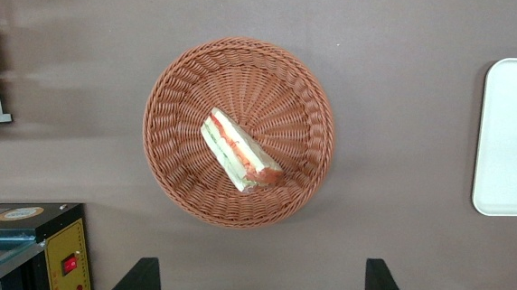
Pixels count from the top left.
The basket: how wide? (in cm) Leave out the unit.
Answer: 28.9
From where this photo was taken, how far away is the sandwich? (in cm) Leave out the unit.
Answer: 50.0
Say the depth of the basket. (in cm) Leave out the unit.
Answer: 54.1
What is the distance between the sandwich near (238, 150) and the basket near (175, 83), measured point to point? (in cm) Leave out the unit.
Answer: 15.2
